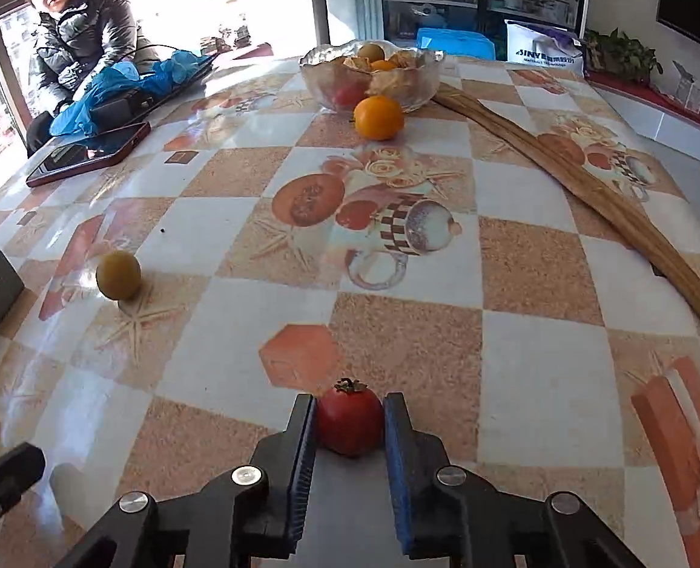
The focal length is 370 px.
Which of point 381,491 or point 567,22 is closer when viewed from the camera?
point 381,491

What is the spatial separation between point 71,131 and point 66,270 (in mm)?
349

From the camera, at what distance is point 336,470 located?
0.113 metres

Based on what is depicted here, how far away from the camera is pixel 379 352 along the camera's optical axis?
14.2 cm

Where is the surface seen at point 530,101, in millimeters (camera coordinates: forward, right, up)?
(315, 182, 189)

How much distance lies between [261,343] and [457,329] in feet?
0.263

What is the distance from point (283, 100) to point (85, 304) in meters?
0.262

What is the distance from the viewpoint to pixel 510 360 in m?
0.136

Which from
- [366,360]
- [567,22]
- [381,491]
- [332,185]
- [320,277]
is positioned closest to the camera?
[381,491]

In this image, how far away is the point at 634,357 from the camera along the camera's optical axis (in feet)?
0.423

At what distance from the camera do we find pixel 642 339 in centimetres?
13.4

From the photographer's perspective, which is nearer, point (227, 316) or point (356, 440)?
point (356, 440)

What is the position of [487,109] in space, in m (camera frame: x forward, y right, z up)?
(0.279, 0.117, 0.151)

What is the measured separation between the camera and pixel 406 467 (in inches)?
3.01

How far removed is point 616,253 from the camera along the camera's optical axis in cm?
17.1

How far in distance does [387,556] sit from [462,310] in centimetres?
10.2

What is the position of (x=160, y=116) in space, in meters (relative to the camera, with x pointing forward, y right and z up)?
(0.352, -0.212, 0.192)

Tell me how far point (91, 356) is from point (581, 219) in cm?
27.6

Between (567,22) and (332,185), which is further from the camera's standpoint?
(567,22)

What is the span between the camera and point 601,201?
18.7cm

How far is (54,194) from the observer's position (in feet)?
0.895

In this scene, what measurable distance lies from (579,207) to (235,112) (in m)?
0.303

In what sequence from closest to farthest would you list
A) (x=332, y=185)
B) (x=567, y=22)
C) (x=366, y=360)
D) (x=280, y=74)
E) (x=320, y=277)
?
1. (x=366, y=360)
2. (x=320, y=277)
3. (x=332, y=185)
4. (x=280, y=74)
5. (x=567, y=22)
